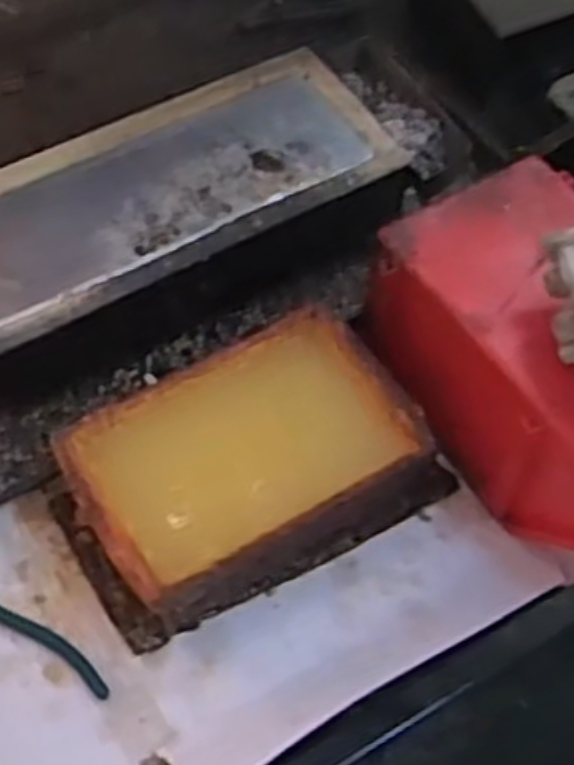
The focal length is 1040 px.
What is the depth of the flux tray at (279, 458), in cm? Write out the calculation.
Edge pixels: (79, 558), (404, 393)
Physical size ~ 22.9 cm
Size in the image = sqrt((404 - 79)**2 + (558 - 393)**2) = 364 px
Distance from the camera = focal length * physical size / size in the image = 1040 * 22.9 / 364 = 65.4 cm
